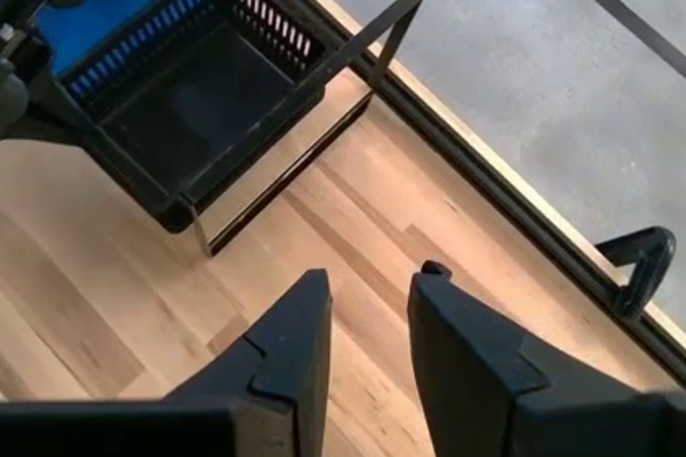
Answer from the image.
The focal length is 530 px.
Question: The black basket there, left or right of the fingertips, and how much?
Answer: left 13.1 centimeters

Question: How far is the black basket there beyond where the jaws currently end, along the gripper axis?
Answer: 36.1 centimeters

